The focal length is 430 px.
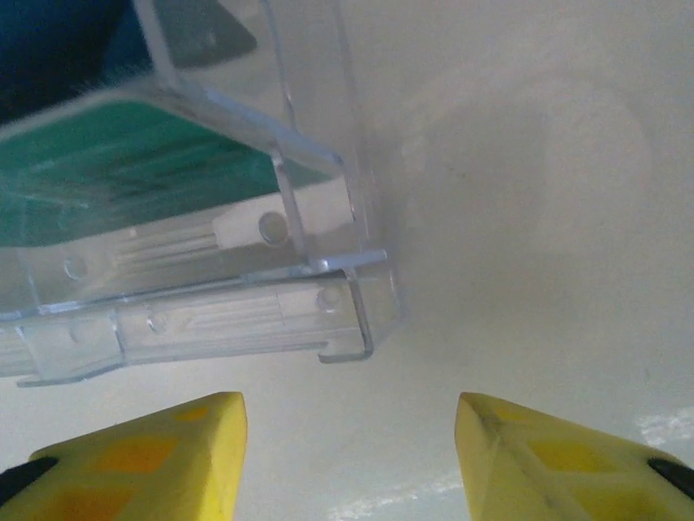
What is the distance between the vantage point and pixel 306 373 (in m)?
0.129

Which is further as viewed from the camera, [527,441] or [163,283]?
[163,283]

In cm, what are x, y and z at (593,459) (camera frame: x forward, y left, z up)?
(6.8, -4.0, -3.2)

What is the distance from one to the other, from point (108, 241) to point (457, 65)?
4.56 inches

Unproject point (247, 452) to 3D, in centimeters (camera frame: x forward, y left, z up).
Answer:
(14.3, 3.3, -6.4)

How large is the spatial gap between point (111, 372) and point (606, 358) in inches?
6.18

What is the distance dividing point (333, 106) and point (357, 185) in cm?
2.0

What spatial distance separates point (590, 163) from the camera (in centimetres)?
9.5

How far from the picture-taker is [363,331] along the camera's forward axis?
0.117 metres

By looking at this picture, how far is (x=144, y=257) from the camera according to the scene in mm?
134

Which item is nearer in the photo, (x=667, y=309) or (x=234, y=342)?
(x=667, y=309)

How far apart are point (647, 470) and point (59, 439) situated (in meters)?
0.197

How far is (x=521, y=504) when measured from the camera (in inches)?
2.43

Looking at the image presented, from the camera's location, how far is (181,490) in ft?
0.201

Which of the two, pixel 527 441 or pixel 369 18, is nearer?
pixel 527 441

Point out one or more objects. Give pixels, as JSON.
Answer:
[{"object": "clear case", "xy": [326, 271]}]

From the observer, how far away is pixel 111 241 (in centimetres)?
13.6

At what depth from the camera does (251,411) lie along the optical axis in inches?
5.44
